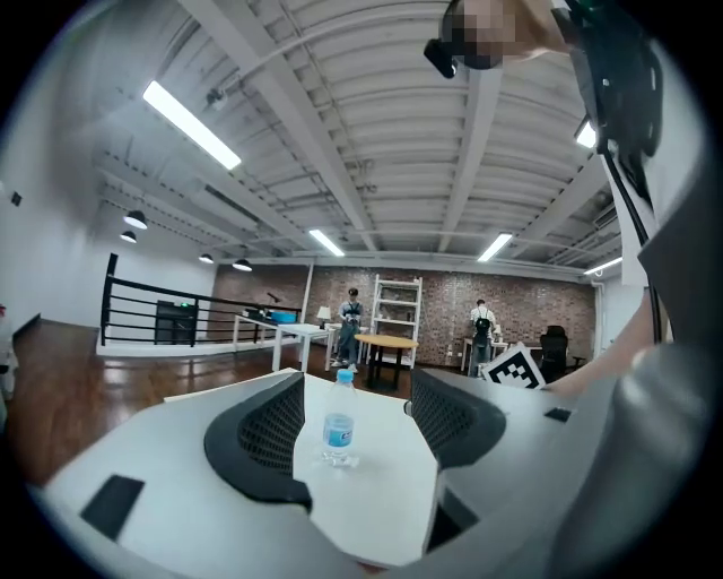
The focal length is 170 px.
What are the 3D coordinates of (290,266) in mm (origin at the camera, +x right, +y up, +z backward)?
(-2291, 691, -5558)

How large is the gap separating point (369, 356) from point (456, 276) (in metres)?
2.96

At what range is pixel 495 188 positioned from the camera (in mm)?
1875

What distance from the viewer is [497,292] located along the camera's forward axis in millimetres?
3633

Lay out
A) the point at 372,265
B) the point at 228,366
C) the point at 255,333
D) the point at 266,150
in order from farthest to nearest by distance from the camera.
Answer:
the point at 372,265, the point at 255,333, the point at 228,366, the point at 266,150

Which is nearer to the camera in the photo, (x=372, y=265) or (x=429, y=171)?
(x=429, y=171)

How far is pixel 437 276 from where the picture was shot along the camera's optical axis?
13.708ft

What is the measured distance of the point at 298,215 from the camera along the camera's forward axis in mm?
3533

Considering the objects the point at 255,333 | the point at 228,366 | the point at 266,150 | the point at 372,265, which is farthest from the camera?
the point at 372,265

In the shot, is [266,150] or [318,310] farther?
[318,310]

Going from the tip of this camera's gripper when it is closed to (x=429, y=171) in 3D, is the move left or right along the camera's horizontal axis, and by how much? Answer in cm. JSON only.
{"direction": "right", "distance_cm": 95.1}

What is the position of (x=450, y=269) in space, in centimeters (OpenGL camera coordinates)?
(237.9, 43.7, -408.5)

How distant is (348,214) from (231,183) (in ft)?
6.99

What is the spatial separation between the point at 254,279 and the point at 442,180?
6.53 metres

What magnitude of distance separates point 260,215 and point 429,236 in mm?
3680

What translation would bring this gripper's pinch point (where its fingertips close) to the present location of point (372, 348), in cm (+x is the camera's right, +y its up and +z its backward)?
(20.8, -90.8, -241.9)

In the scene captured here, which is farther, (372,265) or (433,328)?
(372,265)

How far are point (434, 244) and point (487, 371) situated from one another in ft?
14.35

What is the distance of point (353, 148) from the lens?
5.780 feet

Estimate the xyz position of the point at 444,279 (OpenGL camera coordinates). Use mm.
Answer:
(2222, 173, -4110)

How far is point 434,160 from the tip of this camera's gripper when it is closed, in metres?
2.48

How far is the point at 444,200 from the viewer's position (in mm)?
2444

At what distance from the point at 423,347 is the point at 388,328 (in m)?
1.01

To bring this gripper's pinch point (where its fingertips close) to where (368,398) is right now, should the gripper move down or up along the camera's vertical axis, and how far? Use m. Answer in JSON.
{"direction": "down", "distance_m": 0.404}

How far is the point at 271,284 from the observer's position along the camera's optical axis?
18.571ft

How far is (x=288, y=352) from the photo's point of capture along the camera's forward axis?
3.61 metres

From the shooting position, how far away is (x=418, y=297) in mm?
3638
